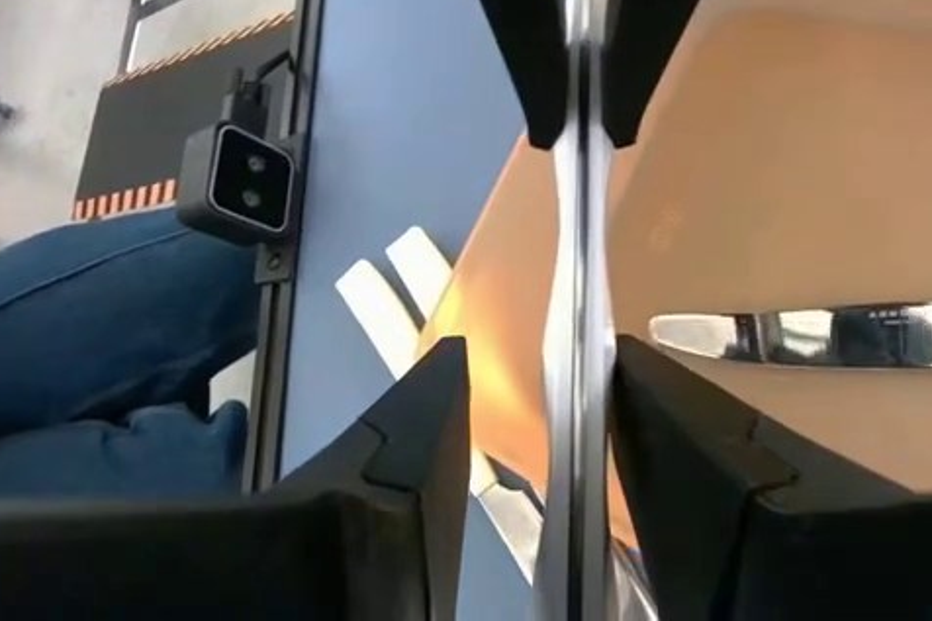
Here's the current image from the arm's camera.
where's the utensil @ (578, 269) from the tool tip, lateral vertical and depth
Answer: Approximately 6 millimetres to the right, 22 millimetres up and 9 millimetres back.
